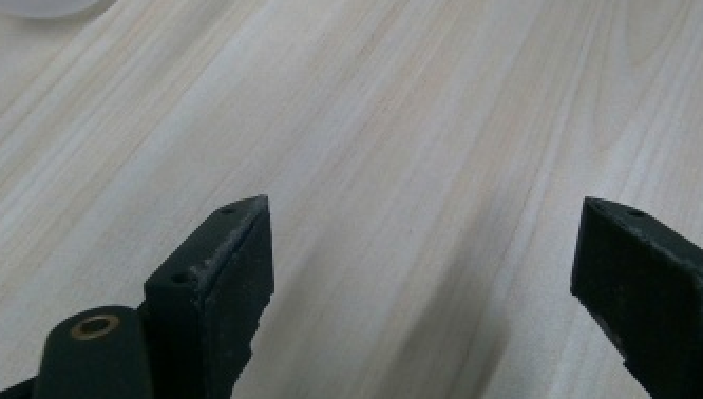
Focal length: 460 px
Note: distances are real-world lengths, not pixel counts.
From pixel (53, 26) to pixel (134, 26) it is 2.3 centimetres.
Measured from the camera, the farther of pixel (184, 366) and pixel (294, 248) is pixel (294, 248).
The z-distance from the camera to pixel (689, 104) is 14.8 centimetres.
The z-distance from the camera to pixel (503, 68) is 14.9 centimetres.
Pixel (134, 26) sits 14.7 centimetres from the camera.
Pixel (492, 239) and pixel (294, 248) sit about 5.6 centimetres from each other.
